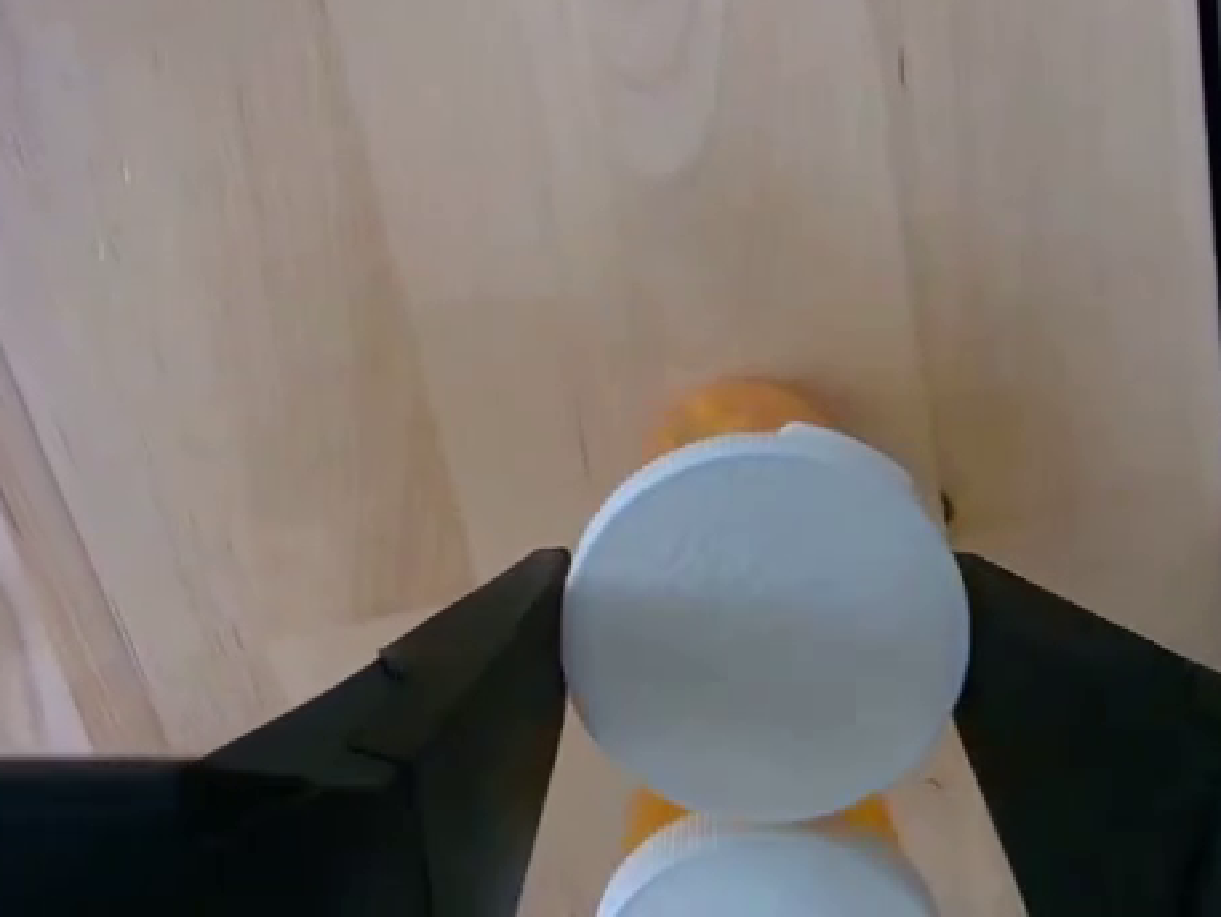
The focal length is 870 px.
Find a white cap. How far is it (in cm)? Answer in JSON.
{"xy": [766, 619], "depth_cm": 8.8}
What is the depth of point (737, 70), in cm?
14.1
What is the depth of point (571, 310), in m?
0.150
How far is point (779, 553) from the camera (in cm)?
8.7
